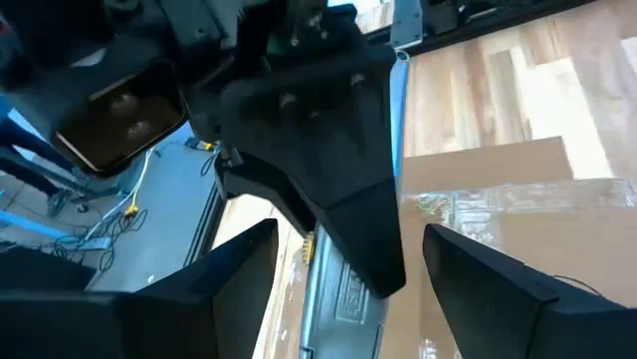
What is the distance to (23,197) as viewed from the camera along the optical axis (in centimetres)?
264.9

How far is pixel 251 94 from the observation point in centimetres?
9.0

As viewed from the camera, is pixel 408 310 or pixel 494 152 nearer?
pixel 408 310

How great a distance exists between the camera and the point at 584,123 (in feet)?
1.046

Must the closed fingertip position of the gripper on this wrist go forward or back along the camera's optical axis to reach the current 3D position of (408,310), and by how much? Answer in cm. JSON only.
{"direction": "forward", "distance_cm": 10.5}

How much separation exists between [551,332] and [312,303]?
6.7 centimetres

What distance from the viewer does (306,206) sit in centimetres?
13.2

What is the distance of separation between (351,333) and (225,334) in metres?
0.051

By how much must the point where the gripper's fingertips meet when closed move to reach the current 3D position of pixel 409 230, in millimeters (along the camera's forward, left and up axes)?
(132, -56, -17)

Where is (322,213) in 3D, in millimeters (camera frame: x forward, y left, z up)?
(103, -1, -10)

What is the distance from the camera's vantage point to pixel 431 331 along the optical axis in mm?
202

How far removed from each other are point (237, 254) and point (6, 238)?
2.788 meters

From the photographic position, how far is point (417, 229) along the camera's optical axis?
23.9 cm

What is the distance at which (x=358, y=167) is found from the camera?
10.5cm

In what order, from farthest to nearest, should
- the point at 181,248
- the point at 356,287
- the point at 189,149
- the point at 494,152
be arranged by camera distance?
1. the point at 189,149
2. the point at 181,248
3. the point at 494,152
4. the point at 356,287

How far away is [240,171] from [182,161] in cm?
235.5

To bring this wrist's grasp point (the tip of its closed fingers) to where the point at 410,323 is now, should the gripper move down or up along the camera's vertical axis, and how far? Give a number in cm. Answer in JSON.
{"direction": "down", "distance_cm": 7.3}

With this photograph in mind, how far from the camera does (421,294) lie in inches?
8.50

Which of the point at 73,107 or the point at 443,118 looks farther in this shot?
the point at 443,118

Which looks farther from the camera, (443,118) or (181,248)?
(181,248)

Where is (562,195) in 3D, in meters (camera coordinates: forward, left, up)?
(0.210, -0.159, -0.009)

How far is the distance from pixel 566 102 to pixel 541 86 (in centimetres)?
3.5

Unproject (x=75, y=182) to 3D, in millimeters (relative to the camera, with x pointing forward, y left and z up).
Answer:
(2364, 1826, -3)

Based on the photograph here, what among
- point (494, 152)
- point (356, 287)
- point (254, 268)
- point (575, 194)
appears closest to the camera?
point (254, 268)

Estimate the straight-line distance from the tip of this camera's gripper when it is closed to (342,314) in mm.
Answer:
24

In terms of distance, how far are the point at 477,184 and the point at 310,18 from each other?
0.999 feet

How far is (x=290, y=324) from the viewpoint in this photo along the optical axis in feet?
1.209
